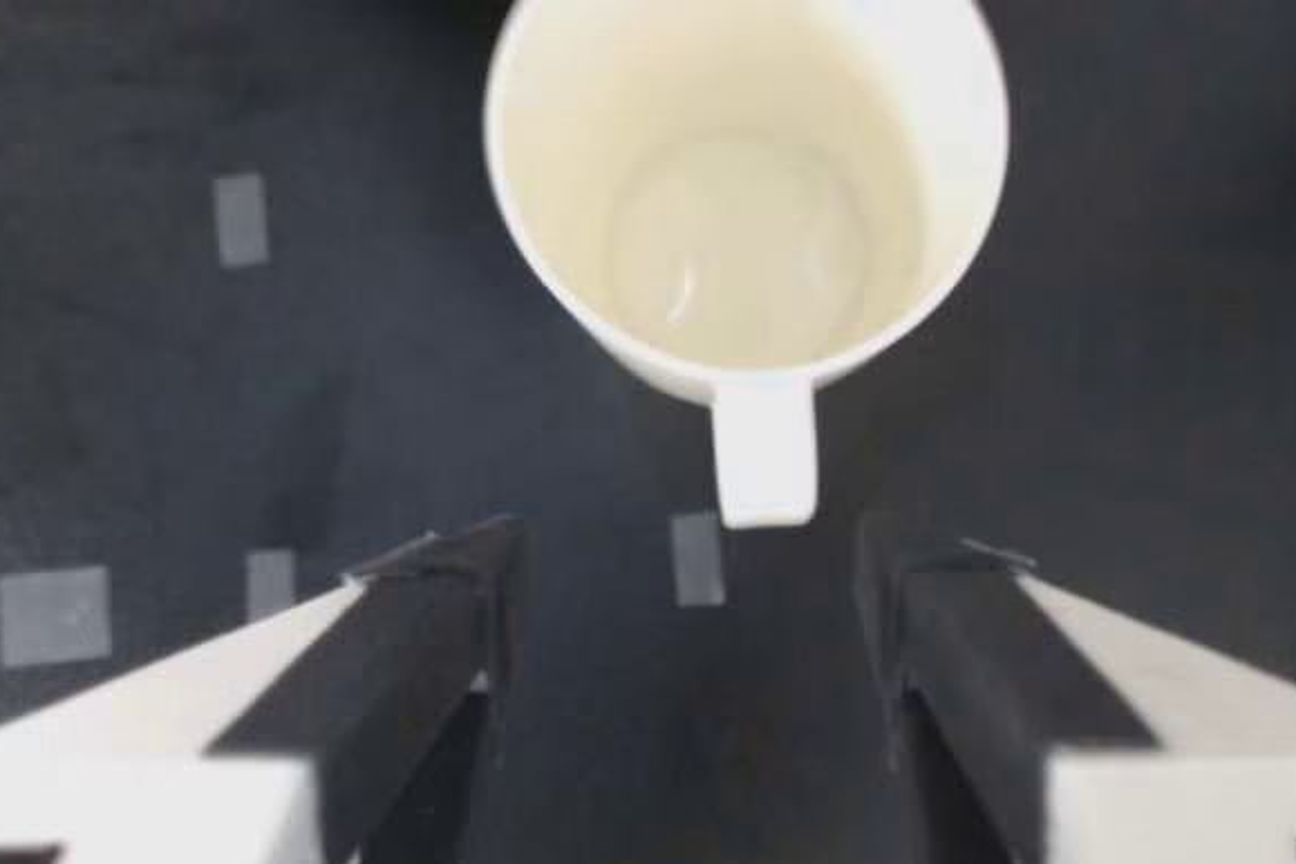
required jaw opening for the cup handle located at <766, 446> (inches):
0.6
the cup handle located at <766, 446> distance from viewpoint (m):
0.227
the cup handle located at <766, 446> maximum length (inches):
1.0
